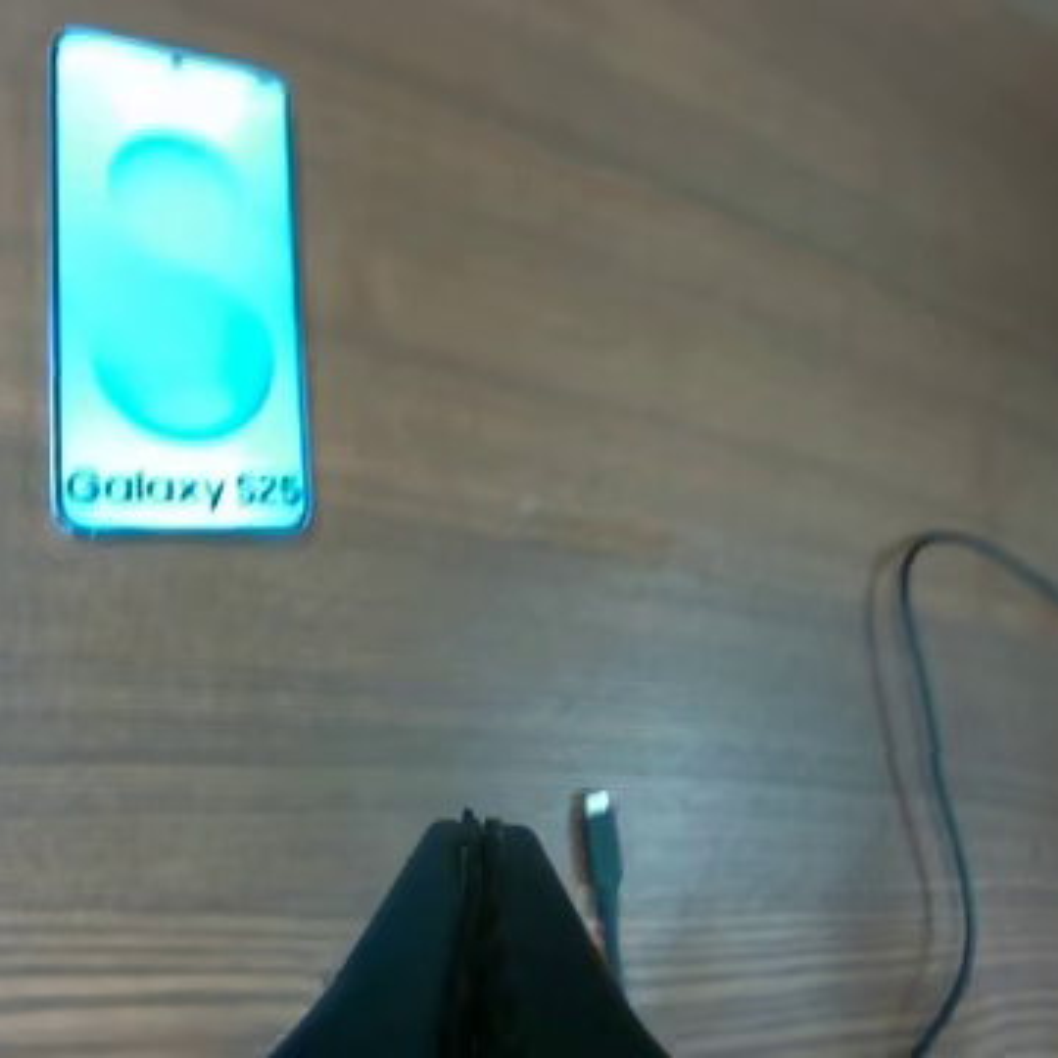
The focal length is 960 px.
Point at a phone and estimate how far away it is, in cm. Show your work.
Location: (177, 348)
Edge pixels: (50, 282), (294, 276)
Size in pixels = sqrt((294 - 50)**2 + (282 - 276)**2) = 244 px
Real size ~ 6.8 cm
Distance = focal length * real size / size in pixels = 960 * 6.8 / 244 = 26.8 cm
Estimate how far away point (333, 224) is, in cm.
30.9
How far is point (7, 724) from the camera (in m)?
0.24
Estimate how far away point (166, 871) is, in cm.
25.0
